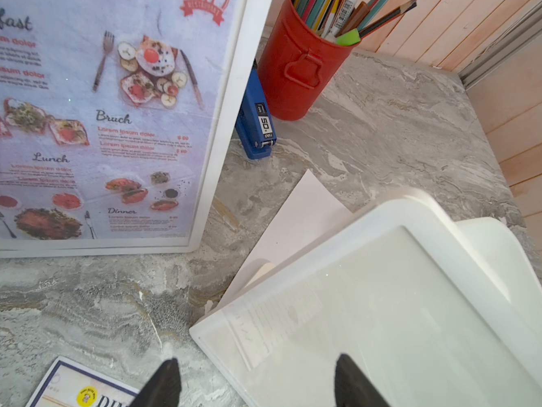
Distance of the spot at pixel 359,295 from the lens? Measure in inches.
4.4 inches, roughly.
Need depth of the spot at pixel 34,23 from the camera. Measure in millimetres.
104 millimetres.
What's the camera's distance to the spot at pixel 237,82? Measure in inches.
5.7 inches from the camera.
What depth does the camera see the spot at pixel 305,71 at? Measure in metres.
That's 0.310 metres.
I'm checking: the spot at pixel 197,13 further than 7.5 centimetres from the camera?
Yep
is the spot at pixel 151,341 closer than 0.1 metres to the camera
Nope
